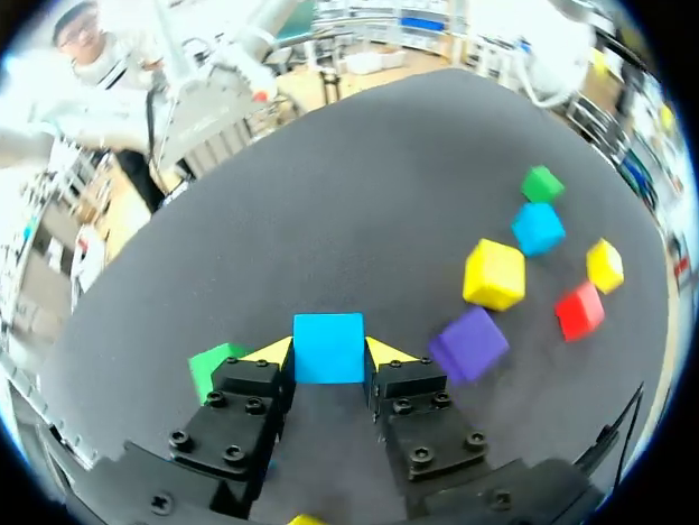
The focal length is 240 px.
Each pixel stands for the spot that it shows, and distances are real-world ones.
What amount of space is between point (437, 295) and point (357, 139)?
178 mm

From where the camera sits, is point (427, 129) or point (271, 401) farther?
point (427, 129)

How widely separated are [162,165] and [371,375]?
1.749ft

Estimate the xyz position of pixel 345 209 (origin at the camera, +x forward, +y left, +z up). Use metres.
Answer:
(0.183, 0.003, 0.042)

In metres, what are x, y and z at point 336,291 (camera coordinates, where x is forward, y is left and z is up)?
(0.153, 0.008, -0.019)

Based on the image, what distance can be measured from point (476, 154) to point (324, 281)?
0.681 feet

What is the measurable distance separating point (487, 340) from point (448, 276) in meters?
0.058

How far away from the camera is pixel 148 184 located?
0.922m

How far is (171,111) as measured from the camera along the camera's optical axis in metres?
0.295

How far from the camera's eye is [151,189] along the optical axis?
95.3cm

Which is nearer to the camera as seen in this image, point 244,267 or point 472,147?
point 244,267

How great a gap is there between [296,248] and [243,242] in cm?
4.6

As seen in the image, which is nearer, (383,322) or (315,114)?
(383,322)

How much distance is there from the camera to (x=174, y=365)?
0.130m

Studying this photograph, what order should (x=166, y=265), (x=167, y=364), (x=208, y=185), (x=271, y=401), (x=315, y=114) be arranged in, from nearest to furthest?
(x=271, y=401)
(x=167, y=364)
(x=166, y=265)
(x=208, y=185)
(x=315, y=114)

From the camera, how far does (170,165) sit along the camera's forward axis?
0.361 meters

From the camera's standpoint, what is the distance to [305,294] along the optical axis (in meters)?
0.153

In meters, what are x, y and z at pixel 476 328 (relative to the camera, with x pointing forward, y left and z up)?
(0.106, -0.065, -0.034)

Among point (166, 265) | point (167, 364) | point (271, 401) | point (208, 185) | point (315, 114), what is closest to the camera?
point (271, 401)

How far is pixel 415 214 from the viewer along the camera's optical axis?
0.579 ft

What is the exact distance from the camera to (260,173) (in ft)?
0.699

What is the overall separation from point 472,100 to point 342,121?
0.231 m

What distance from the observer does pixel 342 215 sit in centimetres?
18.0
